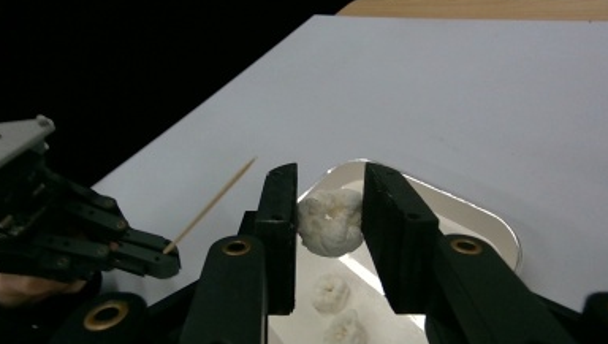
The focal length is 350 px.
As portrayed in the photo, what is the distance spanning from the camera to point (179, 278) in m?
0.297

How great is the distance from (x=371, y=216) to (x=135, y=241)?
202 mm

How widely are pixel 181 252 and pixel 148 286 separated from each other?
0.039 metres

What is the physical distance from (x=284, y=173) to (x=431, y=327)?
5.5 centimetres

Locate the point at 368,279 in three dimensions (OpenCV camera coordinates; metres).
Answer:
(0.041, 0.069, 0.221)

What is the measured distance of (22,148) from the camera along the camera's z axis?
19.5 cm

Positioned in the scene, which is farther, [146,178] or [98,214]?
[146,178]

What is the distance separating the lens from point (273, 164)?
0.355 m

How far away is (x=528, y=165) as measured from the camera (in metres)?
0.231

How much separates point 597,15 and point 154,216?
1.605ft

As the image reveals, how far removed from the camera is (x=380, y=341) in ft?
0.630

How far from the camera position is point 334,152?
0.325 metres

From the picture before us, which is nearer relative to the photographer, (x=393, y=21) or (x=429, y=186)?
(x=429, y=186)

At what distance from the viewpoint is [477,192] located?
0.233 meters

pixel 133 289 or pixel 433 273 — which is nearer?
pixel 433 273

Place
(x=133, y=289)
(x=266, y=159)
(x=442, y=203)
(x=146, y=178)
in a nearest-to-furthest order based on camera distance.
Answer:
(x=442, y=203) → (x=133, y=289) → (x=266, y=159) → (x=146, y=178)

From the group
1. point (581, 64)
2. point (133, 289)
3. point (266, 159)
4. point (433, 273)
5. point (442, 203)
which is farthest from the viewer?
point (266, 159)

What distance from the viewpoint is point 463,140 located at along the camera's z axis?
0.269 m

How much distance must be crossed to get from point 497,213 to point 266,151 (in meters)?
0.232

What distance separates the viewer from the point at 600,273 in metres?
0.173

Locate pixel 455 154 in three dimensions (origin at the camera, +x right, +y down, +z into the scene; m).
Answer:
(0.116, -0.013, 0.264)

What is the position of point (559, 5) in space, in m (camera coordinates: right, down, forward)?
(0.270, -0.175, 0.360)

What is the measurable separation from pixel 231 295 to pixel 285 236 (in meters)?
0.021
